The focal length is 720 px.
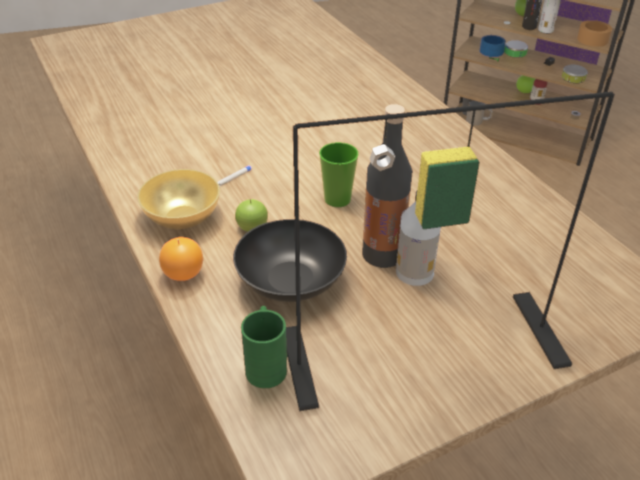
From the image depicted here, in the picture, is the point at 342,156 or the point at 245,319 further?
the point at 342,156

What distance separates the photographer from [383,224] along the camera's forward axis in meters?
1.229

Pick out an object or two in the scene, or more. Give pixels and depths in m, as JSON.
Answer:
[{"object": "bottle", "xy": [386, 198], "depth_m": 1.193}, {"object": "mug", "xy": [265, 355], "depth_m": 1.040}]

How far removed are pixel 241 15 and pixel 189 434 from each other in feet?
3.887

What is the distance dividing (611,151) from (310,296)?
6.754 feet

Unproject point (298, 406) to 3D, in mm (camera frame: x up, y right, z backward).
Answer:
(-243, -31, -1055)

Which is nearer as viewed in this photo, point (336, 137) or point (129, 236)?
point (129, 236)

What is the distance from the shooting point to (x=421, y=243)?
1197mm

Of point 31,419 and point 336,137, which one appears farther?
point 31,419

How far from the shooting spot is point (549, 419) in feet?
6.153

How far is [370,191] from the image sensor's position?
120.4 cm

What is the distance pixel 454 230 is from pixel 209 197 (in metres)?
0.476

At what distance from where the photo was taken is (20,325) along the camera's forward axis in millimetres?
2111

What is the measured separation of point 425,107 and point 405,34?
202.8 cm

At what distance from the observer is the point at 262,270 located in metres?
1.278

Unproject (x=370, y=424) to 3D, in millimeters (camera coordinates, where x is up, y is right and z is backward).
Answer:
(-265, 73, -1042)

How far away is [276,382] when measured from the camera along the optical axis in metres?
1.087

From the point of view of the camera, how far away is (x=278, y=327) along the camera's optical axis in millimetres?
1080
